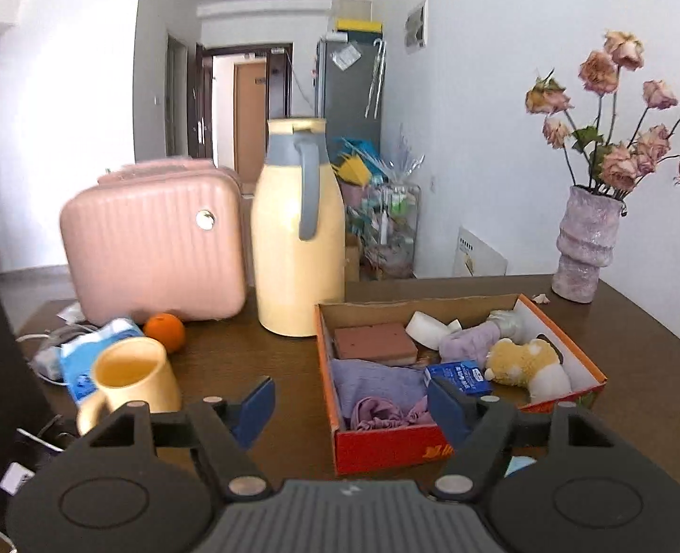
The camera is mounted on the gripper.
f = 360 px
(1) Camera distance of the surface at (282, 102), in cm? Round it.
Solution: 423 cm
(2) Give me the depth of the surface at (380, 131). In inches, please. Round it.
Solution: 116 in
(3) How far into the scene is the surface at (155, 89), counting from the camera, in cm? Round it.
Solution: 249 cm
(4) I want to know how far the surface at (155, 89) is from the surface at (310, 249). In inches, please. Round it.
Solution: 120 in
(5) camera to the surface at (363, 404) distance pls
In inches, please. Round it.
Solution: 14 in
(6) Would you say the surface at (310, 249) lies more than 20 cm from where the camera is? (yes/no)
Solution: yes
